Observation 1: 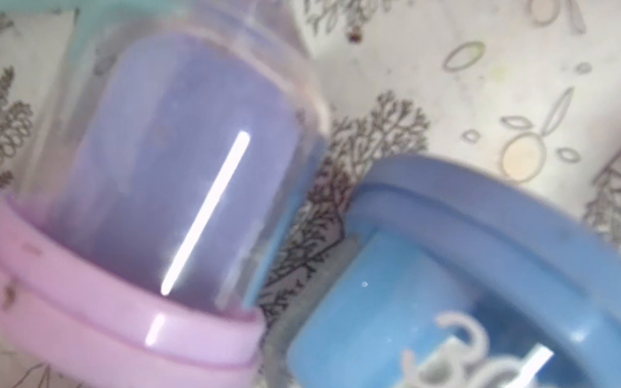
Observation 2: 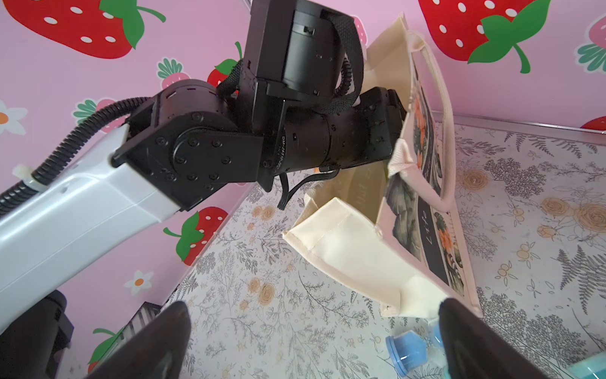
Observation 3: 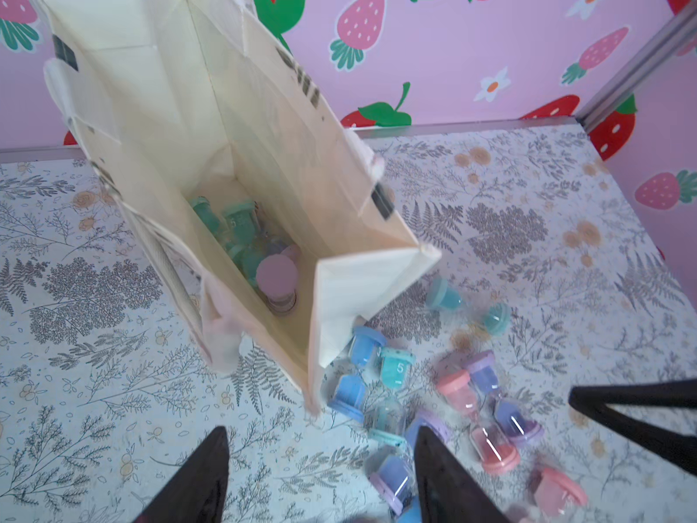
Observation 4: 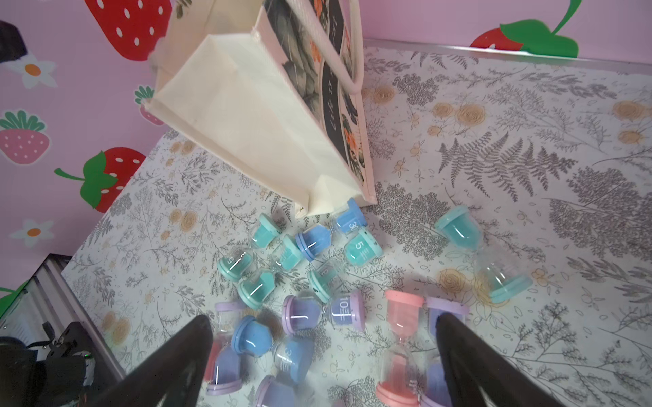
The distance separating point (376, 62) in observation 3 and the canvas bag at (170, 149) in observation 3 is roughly 31.9 cm.
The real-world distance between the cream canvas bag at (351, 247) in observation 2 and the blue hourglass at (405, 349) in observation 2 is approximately 18.1 cm.
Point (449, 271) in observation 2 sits 30.2 cm from the camera.
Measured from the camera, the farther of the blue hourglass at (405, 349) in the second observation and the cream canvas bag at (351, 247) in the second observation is the blue hourglass.
